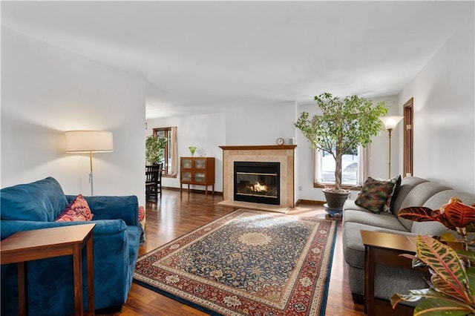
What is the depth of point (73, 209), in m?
2.129
